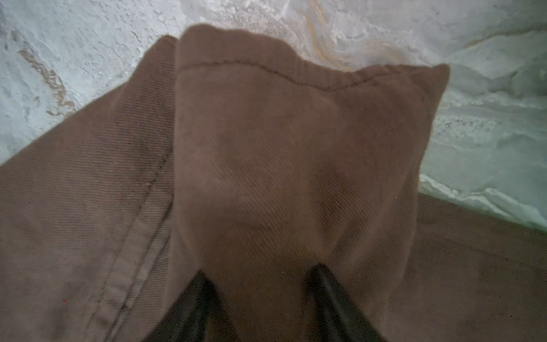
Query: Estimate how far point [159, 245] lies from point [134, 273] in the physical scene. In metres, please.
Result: about 0.021 metres
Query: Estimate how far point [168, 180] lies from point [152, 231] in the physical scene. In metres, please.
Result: about 0.030 metres
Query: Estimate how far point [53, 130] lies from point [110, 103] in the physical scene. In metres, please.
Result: about 0.034 metres
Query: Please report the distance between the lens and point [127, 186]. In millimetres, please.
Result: about 100 millimetres
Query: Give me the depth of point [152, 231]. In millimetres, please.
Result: about 108 millimetres
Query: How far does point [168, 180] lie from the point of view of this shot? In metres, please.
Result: about 0.103 metres
